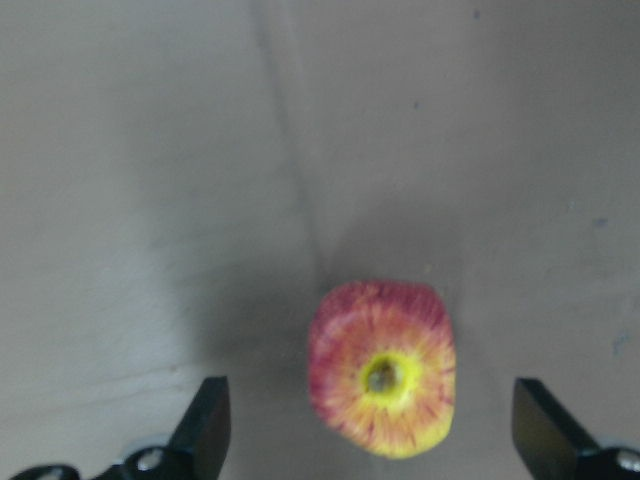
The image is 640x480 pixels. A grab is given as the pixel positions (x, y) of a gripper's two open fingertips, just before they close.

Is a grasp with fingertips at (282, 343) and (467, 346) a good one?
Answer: Yes

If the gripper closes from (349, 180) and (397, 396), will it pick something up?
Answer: No

